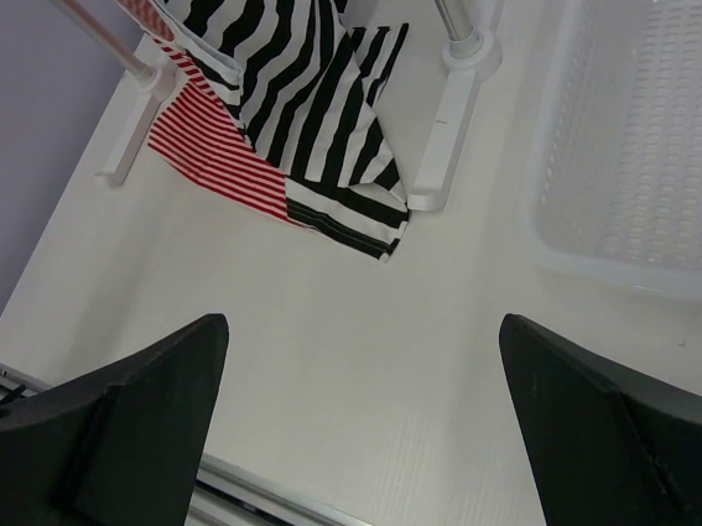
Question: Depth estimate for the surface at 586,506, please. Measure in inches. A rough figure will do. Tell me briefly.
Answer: The surface at 586,506 appears at a camera distance of 4in.

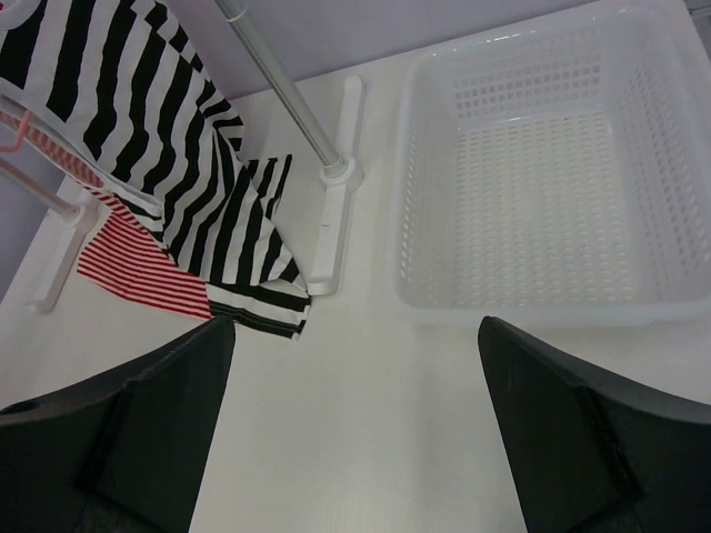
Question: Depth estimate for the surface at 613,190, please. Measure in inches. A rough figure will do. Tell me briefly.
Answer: The surface at 613,190 appears at a camera distance of 18in.

